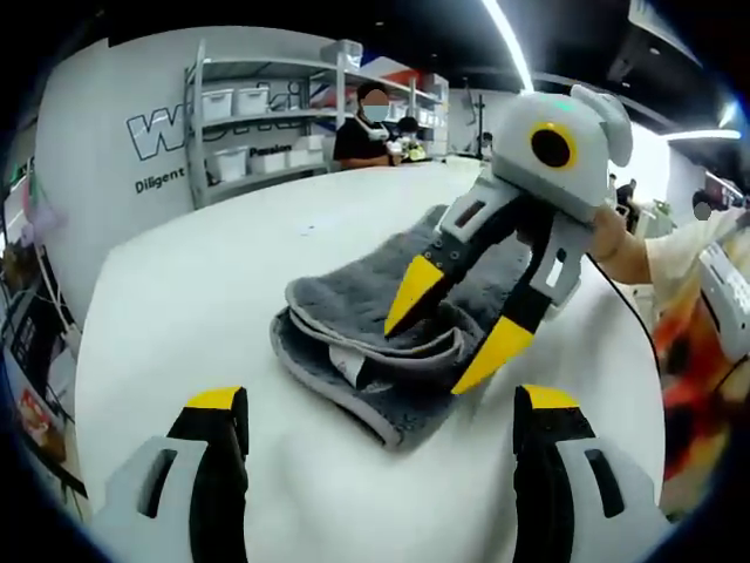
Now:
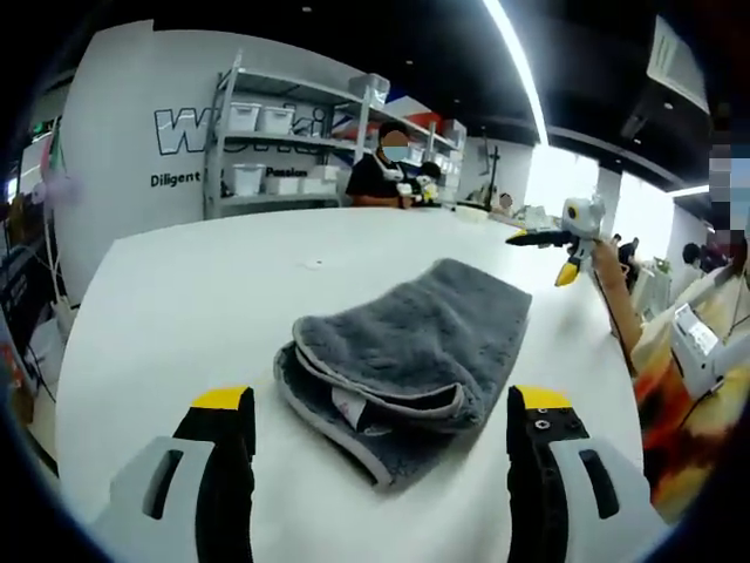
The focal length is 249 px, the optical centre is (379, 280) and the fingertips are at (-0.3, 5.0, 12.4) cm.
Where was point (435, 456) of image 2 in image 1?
[443, 408]
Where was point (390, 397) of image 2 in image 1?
[389, 350]
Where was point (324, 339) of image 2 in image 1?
[317, 298]
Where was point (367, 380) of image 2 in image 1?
[365, 335]
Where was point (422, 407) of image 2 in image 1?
[422, 356]
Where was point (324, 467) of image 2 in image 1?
[328, 429]
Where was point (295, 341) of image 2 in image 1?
[289, 305]
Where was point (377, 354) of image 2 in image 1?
[374, 307]
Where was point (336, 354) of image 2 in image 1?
[331, 312]
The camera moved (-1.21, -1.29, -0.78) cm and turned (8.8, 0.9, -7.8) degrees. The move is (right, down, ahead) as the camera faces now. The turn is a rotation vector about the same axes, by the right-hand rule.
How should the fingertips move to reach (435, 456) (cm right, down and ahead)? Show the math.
In image 1: (443, 408)
Lens distortion: too large to triangulate
Depth: about 13.2 cm
Right of the camera: about 3.7 cm
Down from the camera: about 11.7 cm
From the fingertips = (right, down, depth) - fingertips = (3.7, 11.7, 13.2) - (-0.3, 5.0, 12.4) = (4.0, 6.7, 0.8) cm
Between the fingers? no
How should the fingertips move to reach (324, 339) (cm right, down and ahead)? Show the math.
In image 1: (317, 298)
Lens distortion: small
Without the rotation = (317, 298) rotated by (-8.8, -0.9, 7.8) degrees = (307, 328)
Parallax in x = 307 - 324 = -17 px
Pixels from centre = 307 - 379 = -72 px
Depth = (focal length * move right - pixels from centre * move ahead) / parallax = (249 * (-1.21) - (-72) * (-0.78)) / (-17) = (-301.29 - 56.16) / (-17) = -357.45 / (-17) = 21.0 cm
Right of the camera: about -4.9 cm
Down from the camera: about 5.1 cm
From the fingertips = (right, down, depth) - fingertips = (-4.9, 5.1, 21.0) - (-0.3, 5.0, 12.4) = (-4.6, 0.1, 8.6) cm
Between the fingers? no
